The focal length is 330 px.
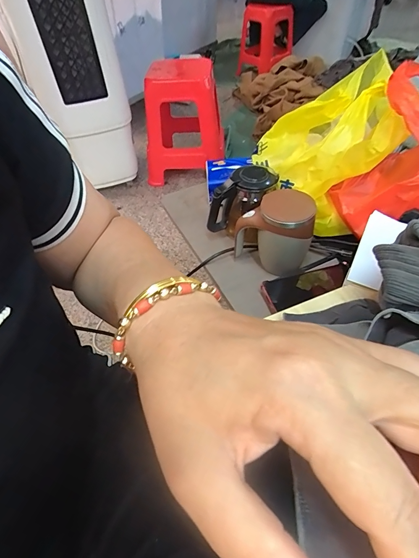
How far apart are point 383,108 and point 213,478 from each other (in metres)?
0.671

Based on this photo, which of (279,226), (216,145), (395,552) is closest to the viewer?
(395,552)

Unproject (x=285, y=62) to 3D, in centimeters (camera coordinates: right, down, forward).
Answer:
(45.5, -129.3, 197.1)

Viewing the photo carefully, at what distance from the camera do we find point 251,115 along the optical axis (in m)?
2.087

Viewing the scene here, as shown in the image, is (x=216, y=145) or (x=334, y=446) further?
(x=216, y=145)

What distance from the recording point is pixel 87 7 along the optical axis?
1151 mm

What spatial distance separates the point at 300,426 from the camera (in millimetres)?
95

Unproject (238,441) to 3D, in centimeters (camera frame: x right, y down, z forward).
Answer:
(1.0, 5.4, 11.0)

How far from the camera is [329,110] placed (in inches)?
22.37

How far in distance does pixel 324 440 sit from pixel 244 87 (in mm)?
2453

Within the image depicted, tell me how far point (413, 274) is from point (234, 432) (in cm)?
23.0

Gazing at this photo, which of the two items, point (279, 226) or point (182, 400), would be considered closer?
point (182, 400)

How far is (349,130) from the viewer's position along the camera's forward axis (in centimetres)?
50.0

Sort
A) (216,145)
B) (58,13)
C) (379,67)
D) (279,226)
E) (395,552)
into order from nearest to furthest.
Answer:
(395,552) < (279,226) < (379,67) < (58,13) < (216,145)

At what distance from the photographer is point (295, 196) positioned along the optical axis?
0.544 metres

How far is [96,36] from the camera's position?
120.9cm

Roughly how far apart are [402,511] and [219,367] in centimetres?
6.2

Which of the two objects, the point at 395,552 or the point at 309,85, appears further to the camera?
the point at 309,85

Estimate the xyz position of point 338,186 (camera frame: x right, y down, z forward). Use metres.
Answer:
(0.241, -0.174, 0.618)

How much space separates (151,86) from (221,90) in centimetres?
109.7

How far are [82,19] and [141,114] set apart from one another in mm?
820

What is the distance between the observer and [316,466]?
0.093 meters

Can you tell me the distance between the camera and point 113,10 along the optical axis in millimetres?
1747
